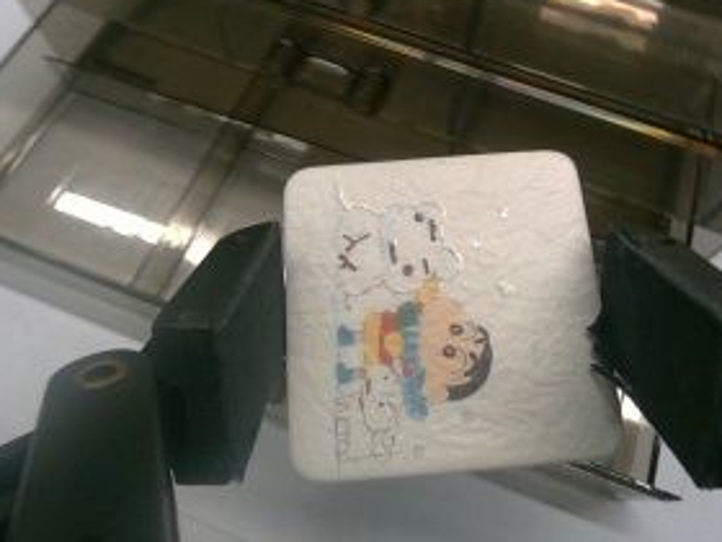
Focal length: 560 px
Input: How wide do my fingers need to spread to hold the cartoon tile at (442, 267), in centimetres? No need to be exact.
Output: Approx. 5cm.
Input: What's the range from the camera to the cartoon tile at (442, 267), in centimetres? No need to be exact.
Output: Approx. 9cm.
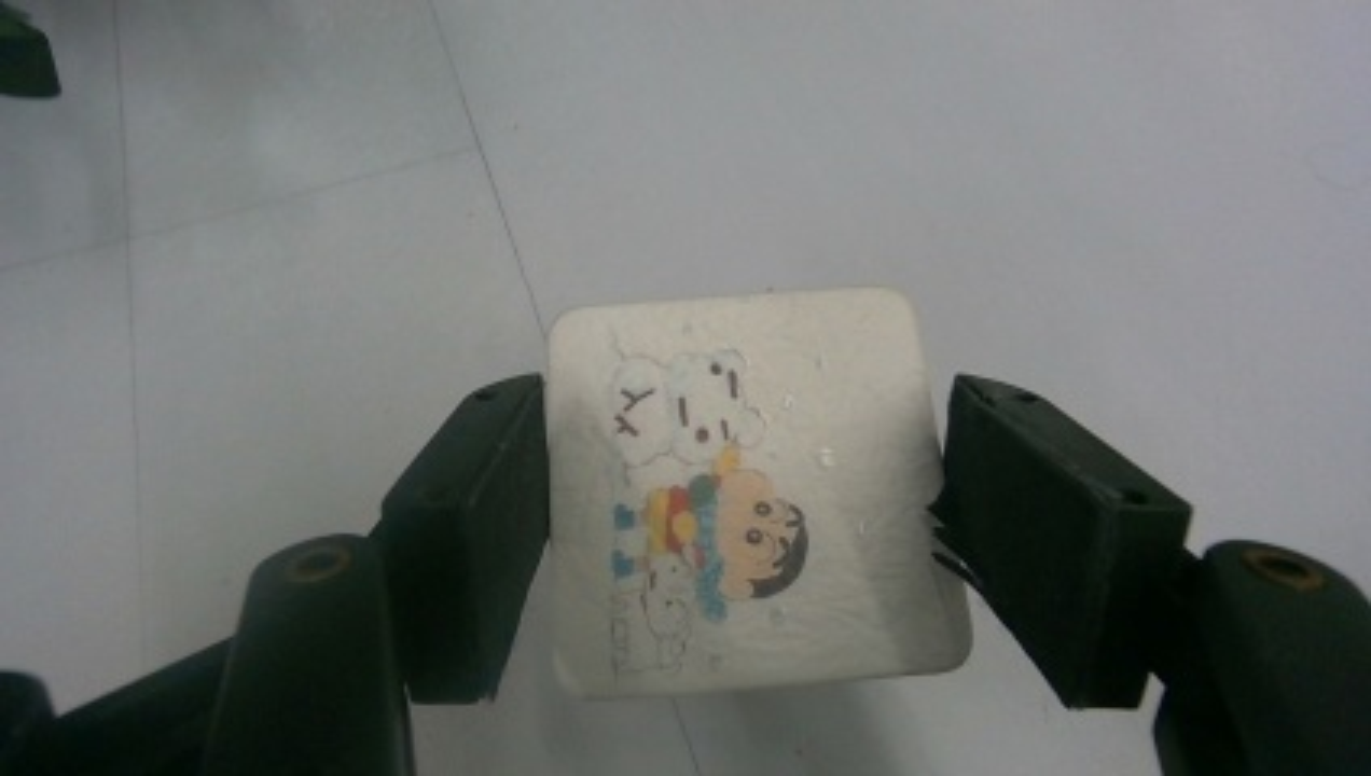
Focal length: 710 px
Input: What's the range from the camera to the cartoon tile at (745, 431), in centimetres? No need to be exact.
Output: Approx. 9cm.
